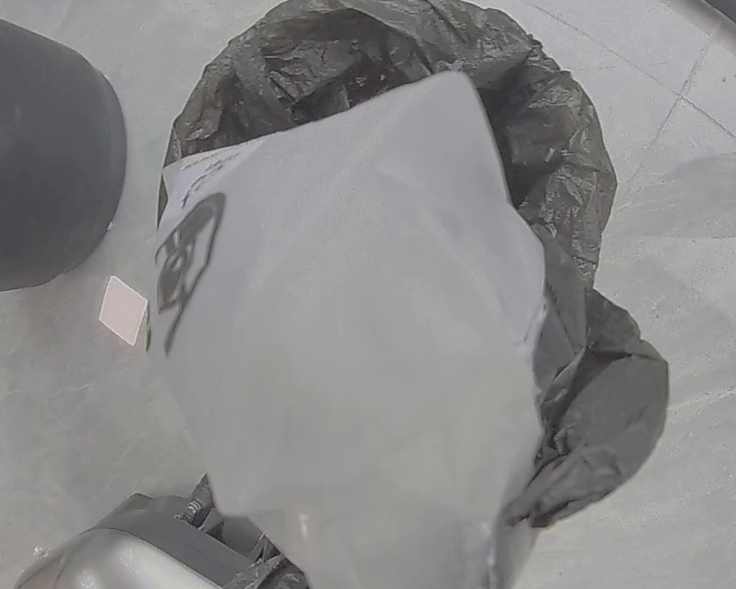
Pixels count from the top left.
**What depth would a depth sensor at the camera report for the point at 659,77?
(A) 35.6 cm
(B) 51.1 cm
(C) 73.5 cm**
A

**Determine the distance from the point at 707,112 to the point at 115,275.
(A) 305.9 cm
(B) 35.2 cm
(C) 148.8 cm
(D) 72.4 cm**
D

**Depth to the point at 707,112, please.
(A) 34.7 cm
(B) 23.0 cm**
A

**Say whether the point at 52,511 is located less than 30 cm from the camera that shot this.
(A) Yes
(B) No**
B

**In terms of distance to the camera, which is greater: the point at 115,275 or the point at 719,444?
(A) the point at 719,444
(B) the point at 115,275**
B

